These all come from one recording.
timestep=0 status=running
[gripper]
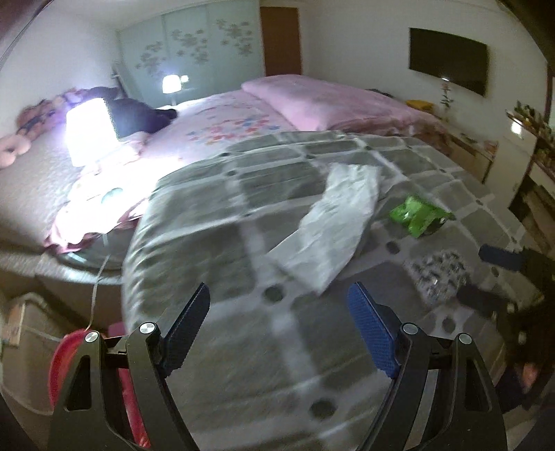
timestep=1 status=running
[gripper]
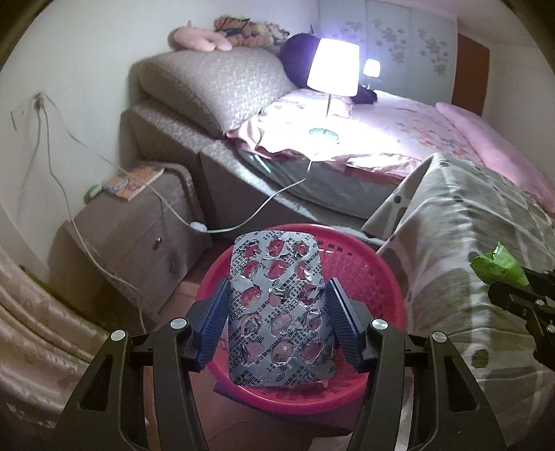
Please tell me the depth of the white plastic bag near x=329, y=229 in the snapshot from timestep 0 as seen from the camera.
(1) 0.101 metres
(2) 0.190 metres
(2) 0.190 metres
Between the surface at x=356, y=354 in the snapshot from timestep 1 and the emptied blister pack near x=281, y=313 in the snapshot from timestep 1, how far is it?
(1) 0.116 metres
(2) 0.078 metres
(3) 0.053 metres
(3) 0.053 metres
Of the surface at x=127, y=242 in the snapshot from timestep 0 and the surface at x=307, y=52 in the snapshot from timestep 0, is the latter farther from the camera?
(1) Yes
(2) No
(1) Yes
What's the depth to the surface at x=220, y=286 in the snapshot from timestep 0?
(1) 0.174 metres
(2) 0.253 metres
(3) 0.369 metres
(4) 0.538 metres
(1) 0.174 metres
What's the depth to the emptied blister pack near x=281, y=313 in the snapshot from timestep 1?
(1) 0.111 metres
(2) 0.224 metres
(1) 0.111 metres
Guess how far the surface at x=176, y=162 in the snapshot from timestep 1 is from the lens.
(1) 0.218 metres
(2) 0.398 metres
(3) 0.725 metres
(3) 0.725 metres
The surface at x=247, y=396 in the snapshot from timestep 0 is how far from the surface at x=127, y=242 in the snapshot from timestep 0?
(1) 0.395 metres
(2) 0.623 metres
(2) 0.623 metres
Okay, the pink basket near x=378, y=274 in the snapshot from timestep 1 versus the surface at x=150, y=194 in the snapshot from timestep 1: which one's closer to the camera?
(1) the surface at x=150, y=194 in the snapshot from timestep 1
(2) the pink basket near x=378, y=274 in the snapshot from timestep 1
(2) the pink basket near x=378, y=274 in the snapshot from timestep 1
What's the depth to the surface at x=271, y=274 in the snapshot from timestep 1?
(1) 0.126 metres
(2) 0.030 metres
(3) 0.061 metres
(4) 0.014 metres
(1) 0.126 metres
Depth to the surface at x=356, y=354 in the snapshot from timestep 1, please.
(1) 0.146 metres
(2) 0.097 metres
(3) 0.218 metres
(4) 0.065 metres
(4) 0.065 metres
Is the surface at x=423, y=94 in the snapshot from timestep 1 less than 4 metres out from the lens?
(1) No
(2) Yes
(2) Yes
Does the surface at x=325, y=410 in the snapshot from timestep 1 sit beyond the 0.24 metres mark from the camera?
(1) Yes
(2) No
(2) No
